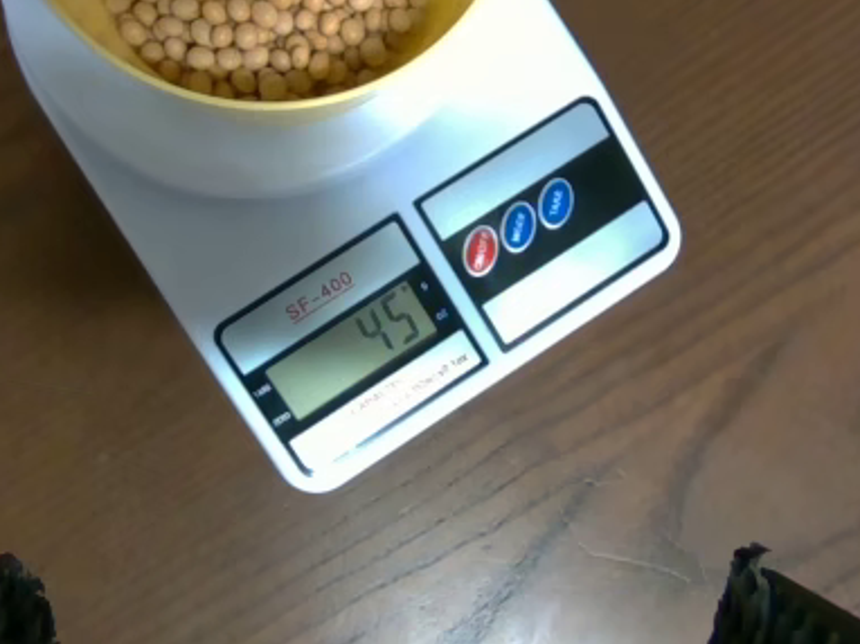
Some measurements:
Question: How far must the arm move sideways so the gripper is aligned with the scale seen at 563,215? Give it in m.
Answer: 0.057 m to the right.

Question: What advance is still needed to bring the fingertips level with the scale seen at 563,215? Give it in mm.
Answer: 156 mm.

